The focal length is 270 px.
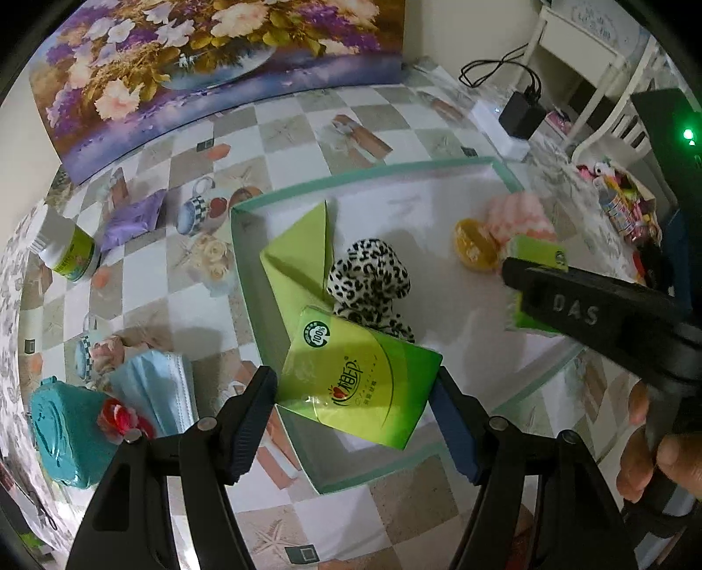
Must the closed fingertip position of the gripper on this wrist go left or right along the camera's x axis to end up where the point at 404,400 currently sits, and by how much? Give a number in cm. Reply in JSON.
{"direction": "right", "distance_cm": 2.3}

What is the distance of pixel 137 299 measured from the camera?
20.6cm

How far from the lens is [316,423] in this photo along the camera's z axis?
0.609 ft

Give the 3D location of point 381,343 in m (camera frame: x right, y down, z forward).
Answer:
(0.013, 0.017, 0.107)

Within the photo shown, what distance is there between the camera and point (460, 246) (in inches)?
8.68

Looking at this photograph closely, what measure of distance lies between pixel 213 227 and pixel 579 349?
382 millimetres

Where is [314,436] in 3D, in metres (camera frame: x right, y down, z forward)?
(-0.026, 0.100, 0.182)

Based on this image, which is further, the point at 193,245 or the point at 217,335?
the point at 193,245

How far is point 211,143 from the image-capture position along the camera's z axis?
0.268 m

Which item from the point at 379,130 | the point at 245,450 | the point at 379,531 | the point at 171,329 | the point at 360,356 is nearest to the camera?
the point at 245,450

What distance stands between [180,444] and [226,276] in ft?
0.589

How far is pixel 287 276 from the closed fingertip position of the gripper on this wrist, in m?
0.093

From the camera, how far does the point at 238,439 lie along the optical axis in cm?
7.2

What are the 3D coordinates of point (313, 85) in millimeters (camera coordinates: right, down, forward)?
(-56, -330, 311)

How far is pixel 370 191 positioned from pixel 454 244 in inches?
3.79

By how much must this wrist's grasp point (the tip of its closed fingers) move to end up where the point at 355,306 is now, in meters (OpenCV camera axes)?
(0.004, -0.031, 0.044)

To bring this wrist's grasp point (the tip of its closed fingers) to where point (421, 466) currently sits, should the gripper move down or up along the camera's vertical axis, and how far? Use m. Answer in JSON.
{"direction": "down", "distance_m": 0.096}

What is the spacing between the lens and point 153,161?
10.25 inches

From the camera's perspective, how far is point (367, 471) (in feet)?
0.553

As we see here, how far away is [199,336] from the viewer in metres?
0.201

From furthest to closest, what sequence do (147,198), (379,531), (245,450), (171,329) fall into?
(147,198), (171,329), (379,531), (245,450)

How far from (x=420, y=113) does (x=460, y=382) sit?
1.149 ft

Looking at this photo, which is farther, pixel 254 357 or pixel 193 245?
pixel 193 245

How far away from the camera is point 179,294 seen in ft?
0.691

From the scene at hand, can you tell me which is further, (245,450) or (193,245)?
(193,245)

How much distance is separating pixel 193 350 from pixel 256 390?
14.2cm

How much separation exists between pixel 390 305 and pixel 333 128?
23.7 centimetres
